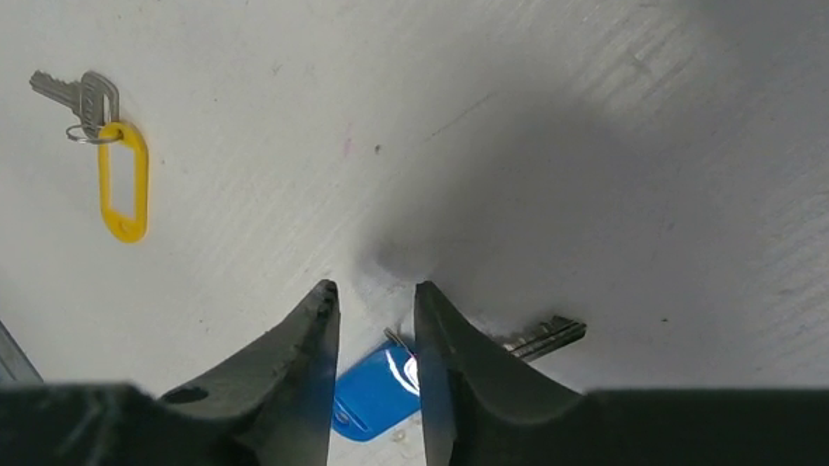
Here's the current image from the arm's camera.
If the photo were rotated 90 degrees clockwise, which would be further left: the yellow-tagged key near column 125, row 223 or the blue-headed key near column 369, row 395? Format: JSON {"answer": "the blue-headed key"}
In a mirrored, selfie-style preview of this shot, which way from the blue-headed key near column 369, row 395 is the yellow-tagged key near column 125, row 223: left or right? Format: JSON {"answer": "right"}
Turning the picture a quarter turn counterclockwise, is the blue-headed key near column 369, row 395 then above or below the yellow-tagged key near column 125, row 223? Format: JSON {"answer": "above"}
